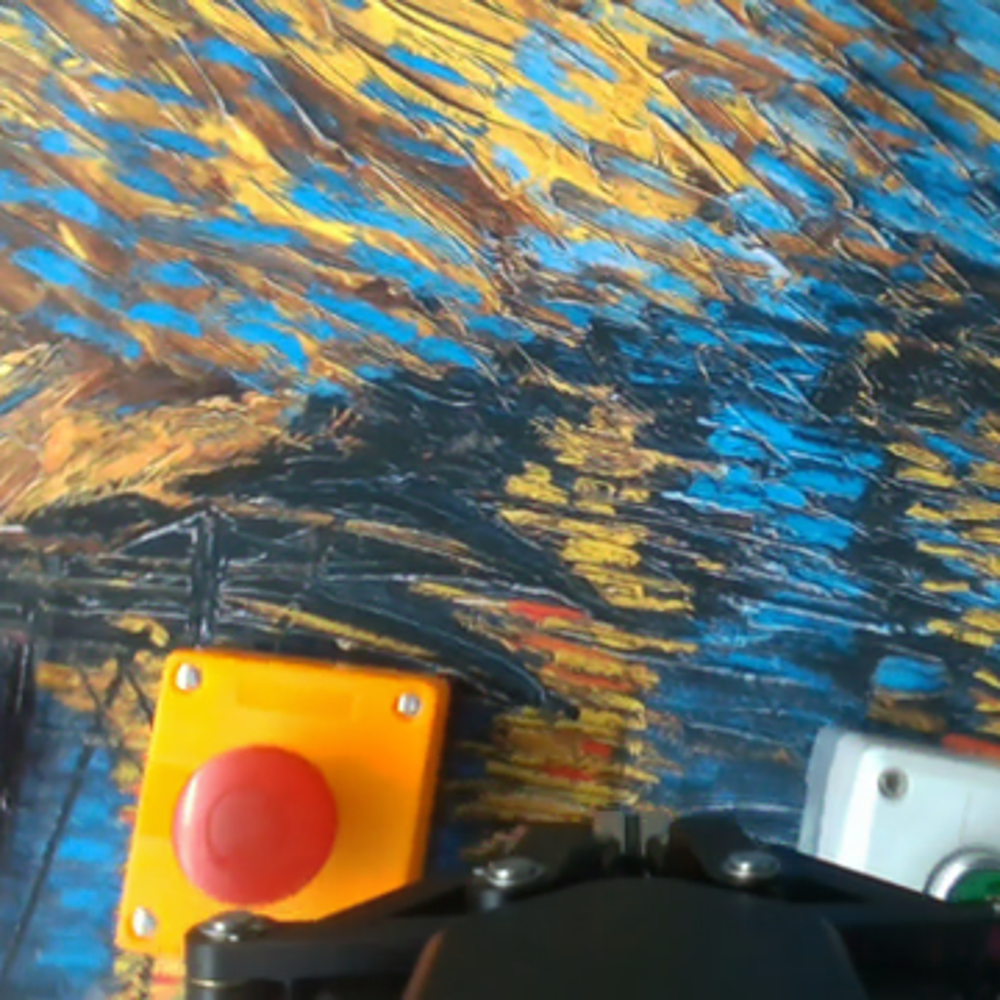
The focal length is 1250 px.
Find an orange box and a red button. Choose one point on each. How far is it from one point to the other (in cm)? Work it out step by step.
Orange box: pixel (298, 745), depth ≈ 32.8 cm
Red button: pixel (254, 823), depth ≈ 30.5 cm
Gap across the image ≈ 1.5 cm
Depth gap = 32.8 - 30.5 = 2.3 cm
Total distance = √(gap across the image² + depth gap²) = √(1.5² + 2.3²) = 2.7 cm
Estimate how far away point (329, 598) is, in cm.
39.6
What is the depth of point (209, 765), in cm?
30.7
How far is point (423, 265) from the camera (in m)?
0.409
